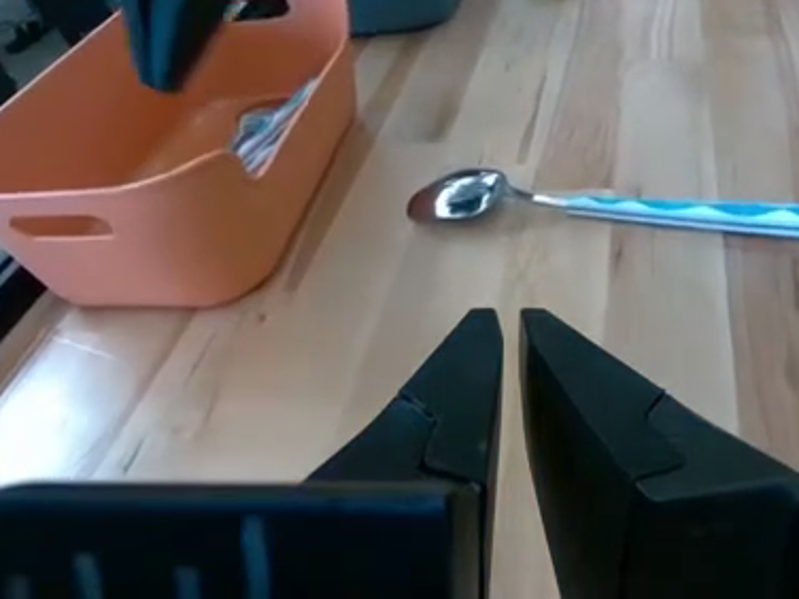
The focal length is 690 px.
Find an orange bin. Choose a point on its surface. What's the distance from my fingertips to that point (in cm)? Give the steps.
Where the fingertips would meet: pixel (512, 343), depth ~ 11.0 cm
Orange bin: pixel (149, 153), depth ~ 40.8 cm
Forward = object depth - fingertip depth = 40.8 - 11.0 = 29.8 cm
Right of the fingertips ~ -18.8 cm
Down from the fingertips ~ -6.0 cm
Total distance = sqrt(forward**2 + right**2 + down**2) = sqrt(29.8**2 + (-18.8)**2 + (-6.0)**2) = 35.7 cm
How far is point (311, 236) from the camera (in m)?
0.332
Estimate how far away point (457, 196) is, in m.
0.325
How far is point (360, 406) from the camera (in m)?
0.250
